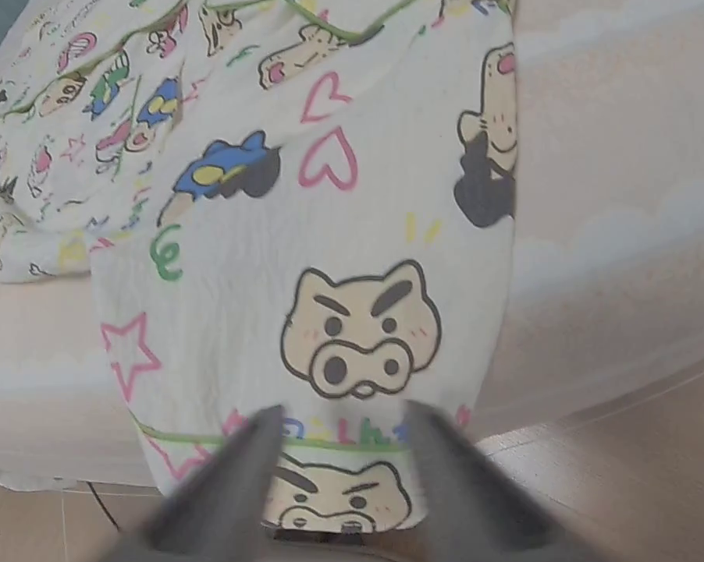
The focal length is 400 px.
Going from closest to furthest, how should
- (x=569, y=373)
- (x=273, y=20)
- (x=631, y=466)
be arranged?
1. (x=569, y=373)
2. (x=273, y=20)
3. (x=631, y=466)

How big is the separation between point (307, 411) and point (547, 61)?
14.3 cm

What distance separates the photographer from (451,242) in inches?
4.67

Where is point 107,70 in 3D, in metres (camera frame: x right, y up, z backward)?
(-0.178, 0.146, -0.235)

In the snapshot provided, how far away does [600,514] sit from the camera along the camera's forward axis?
1.324 ft

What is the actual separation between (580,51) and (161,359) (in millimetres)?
180

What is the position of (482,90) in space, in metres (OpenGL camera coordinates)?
(0.046, 0.064, -0.126)

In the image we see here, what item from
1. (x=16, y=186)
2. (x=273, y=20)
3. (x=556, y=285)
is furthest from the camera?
(x=16, y=186)

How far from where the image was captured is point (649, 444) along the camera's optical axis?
403mm

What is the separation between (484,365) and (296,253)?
6.8 cm

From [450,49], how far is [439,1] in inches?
1.40

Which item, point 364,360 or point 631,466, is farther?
point 631,466

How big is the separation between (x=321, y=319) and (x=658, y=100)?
5.09 inches

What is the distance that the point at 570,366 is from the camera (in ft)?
0.45

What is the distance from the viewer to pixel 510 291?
0.384ft

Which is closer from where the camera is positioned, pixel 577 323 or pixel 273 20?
pixel 577 323

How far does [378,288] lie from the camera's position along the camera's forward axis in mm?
120

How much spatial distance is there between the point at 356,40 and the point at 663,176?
0.425 ft

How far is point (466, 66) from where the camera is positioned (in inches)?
5.09

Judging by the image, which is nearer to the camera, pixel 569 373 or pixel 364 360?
pixel 364 360

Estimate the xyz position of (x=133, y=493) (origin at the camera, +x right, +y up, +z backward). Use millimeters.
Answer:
(-377, -392, -637)

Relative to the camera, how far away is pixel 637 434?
0.41 meters

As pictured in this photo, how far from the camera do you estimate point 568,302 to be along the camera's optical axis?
116 mm
